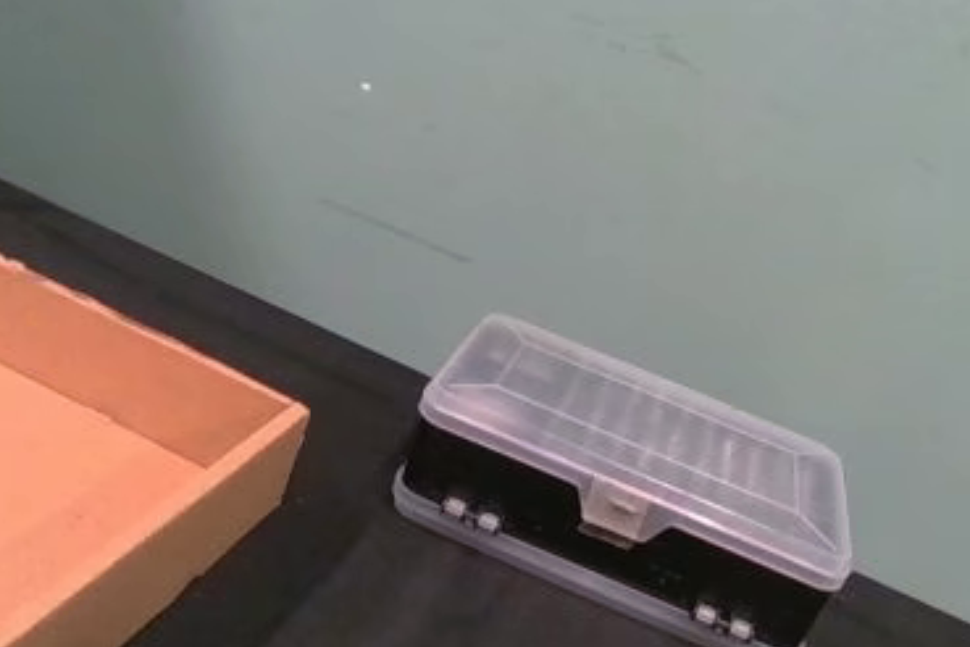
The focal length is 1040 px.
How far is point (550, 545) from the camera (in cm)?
35.9
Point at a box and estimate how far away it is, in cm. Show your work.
Location: (679, 511)
Opposite edges: (421, 401), (844, 580)
Apparent size = √((844 - 421)² + (580 - 401)²) = 459 px
Physical size ≈ 15.2 cm
Depth = focal length · physical size / apparent size = 1040 · 15.2 / 459 = 34.4 cm
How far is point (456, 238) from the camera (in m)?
0.728
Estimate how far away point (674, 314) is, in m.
0.693
